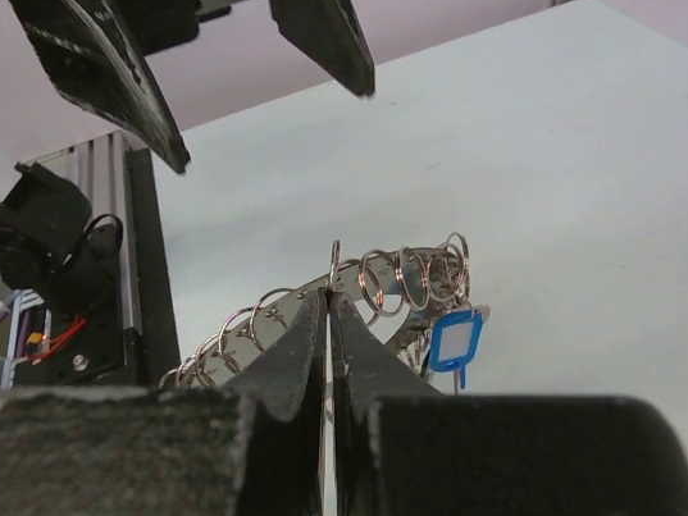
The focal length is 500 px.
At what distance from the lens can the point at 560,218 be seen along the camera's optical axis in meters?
0.50

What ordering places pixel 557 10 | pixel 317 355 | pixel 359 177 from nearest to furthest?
pixel 317 355 < pixel 359 177 < pixel 557 10

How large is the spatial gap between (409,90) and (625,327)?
16.45 inches

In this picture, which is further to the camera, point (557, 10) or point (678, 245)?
point (557, 10)

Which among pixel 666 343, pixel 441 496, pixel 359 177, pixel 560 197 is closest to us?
pixel 441 496

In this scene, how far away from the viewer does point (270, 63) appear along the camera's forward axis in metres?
0.73

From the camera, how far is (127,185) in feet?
2.13

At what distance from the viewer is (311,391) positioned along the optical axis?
3.15 inches

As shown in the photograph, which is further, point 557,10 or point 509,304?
point 557,10

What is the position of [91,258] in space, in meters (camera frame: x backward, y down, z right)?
(-0.484, 0.000, -0.247)

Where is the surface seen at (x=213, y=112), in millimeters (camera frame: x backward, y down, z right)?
(-754, -223, -199)

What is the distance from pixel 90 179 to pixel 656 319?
26.09 inches

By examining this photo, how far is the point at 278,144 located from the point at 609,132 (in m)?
0.39

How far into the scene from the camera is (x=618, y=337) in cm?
40.7

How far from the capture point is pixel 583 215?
1.616ft

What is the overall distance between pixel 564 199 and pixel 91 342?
487 millimetres

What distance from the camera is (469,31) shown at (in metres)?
0.81

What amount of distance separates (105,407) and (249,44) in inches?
29.45

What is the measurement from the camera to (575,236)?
47.9cm

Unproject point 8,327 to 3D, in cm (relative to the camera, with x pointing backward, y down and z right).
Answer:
(-51.8, 7.3, -35.4)

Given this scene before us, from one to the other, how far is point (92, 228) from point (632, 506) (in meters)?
0.58

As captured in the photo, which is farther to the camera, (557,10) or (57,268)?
(557,10)

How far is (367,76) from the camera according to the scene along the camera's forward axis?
16.8 cm
